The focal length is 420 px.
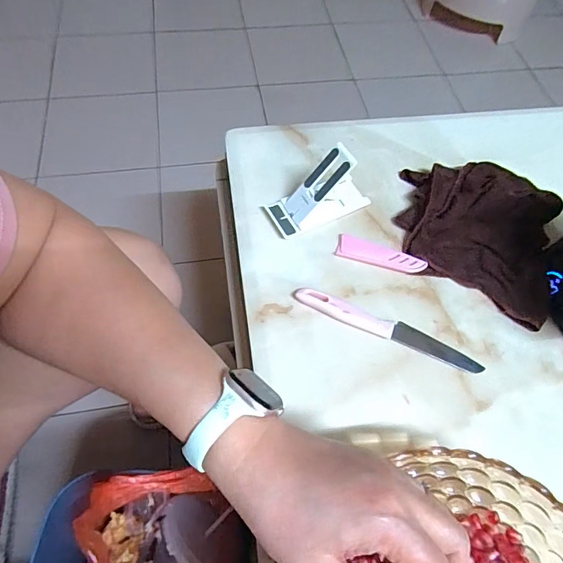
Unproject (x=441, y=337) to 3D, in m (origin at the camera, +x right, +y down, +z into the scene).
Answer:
(0.163, 0.057, 0.428)

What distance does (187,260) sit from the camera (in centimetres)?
96.3

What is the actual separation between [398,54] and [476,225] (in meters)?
1.421

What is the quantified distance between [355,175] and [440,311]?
7.79 inches

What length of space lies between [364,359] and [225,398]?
0.652 feet

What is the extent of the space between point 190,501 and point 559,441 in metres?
0.434

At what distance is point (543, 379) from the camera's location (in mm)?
412

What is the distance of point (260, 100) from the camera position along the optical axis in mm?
1333

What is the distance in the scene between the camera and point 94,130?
1.374 metres

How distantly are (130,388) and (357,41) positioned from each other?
1.724 meters

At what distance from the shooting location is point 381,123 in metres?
0.580

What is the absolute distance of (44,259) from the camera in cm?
27.3

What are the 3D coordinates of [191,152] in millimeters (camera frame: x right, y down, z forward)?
(-317, -454, 1479)

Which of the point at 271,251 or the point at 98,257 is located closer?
the point at 98,257

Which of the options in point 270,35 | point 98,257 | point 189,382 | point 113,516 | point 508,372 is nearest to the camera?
point 189,382

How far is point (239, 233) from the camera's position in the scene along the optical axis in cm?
47.8

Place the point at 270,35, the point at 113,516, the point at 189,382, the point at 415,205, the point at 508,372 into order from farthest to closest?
the point at 270,35 → the point at 113,516 → the point at 415,205 → the point at 508,372 → the point at 189,382

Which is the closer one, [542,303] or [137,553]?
[542,303]

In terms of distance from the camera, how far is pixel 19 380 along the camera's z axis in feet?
1.184

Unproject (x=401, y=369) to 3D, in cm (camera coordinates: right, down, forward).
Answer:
(11.7, 8.6, 41.1)

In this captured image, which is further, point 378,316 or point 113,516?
point 113,516

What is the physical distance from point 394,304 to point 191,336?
0.238 metres

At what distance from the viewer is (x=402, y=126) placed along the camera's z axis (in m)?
0.575
